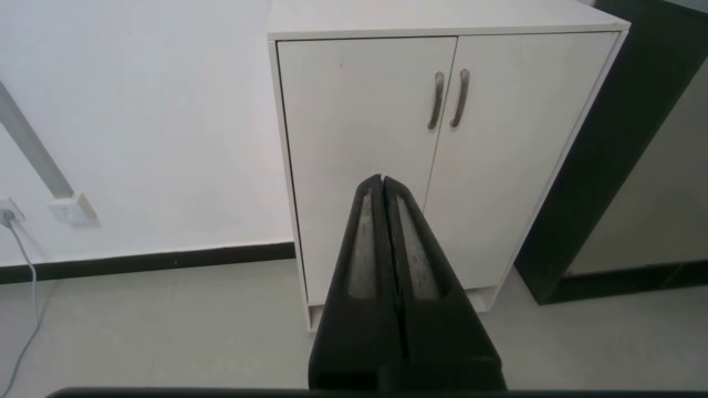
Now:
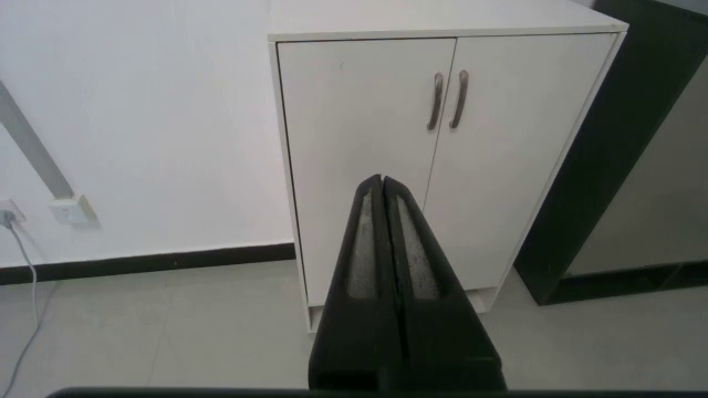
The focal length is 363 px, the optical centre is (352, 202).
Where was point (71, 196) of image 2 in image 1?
[70, 195]
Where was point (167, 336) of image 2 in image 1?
[167, 335]
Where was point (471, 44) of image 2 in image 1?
[472, 43]
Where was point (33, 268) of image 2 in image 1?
[33, 267]
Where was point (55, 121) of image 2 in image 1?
[54, 119]
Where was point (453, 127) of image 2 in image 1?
[453, 127]
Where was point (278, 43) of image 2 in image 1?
[277, 42]
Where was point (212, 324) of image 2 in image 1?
[212, 323]
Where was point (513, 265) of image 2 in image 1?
[514, 265]
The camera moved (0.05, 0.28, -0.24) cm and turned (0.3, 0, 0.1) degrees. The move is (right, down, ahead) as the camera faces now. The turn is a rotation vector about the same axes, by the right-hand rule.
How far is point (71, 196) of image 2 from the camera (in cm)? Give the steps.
In image 1: (70, 195)
Lens distortion: small
Corrected for the turn = (70, 195) rotated by (-0.3, 0, -0.1) degrees = (70, 197)
Shift in x = 70 − 71 = -1 px, too small to triangulate
Depth by eye ≈ 99.2 cm
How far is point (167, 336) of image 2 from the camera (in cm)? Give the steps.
In image 1: (167, 335)
Lens distortion: small
Corrected for the turn = (167, 335) rotated by (-0.3, 0, -0.1) degrees = (167, 337)
Shift in y = 337 − 336 = 1 px, too small to triangulate
Depth by eye ≈ 107.1 cm
